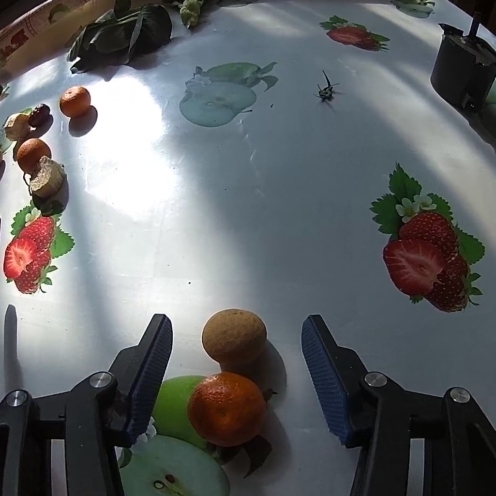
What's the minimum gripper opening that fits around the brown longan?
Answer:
2.8cm
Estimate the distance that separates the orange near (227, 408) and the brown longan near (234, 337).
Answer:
3.0cm
